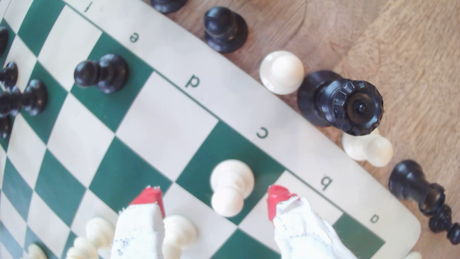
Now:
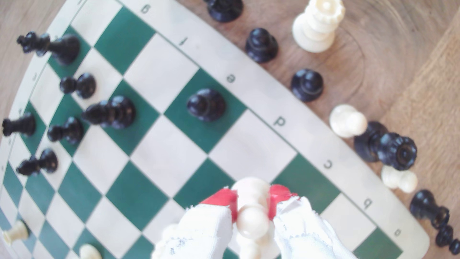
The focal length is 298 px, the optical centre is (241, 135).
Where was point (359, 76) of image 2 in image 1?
[297, 14]
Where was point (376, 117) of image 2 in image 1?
[327, 65]
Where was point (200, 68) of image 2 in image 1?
[103, 32]
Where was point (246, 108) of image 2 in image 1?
[152, 70]
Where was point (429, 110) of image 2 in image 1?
[405, 54]
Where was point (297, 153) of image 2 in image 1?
[219, 121]
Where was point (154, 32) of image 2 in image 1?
[64, 3]
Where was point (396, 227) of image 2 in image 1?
[371, 212]
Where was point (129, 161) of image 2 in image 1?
[47, 150]
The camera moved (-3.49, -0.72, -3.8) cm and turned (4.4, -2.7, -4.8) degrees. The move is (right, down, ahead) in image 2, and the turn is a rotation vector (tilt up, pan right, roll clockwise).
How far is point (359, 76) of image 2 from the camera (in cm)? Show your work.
Same point in image 1: (297, 14)
Lens distortion: too large to triangulate
Depth ≈ 16.1 cm
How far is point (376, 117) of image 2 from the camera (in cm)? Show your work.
Same point in image 1: (327, 65)
Lens distortion: too large to triangulate
Depth ≈ 16.1 cm
